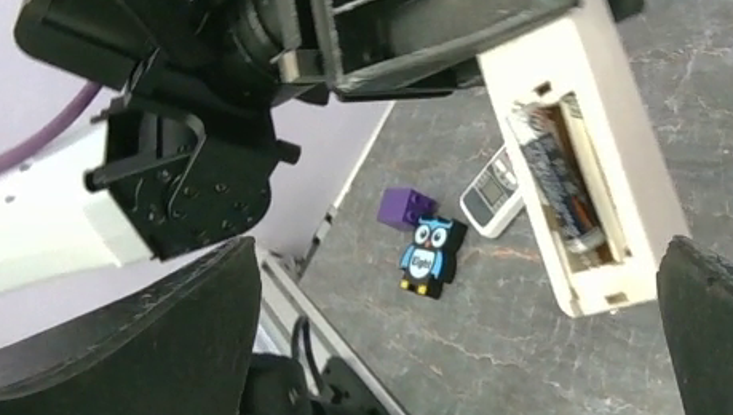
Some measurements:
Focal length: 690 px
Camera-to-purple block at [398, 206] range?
63.2 cm

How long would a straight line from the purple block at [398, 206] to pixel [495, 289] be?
13.1 cm

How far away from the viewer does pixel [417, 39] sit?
20.2 cm

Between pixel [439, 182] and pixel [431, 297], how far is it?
11.4 cm

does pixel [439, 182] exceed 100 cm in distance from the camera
Nope

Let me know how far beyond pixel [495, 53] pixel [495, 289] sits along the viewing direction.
35.6 cm

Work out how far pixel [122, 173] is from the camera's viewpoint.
31.9 cm

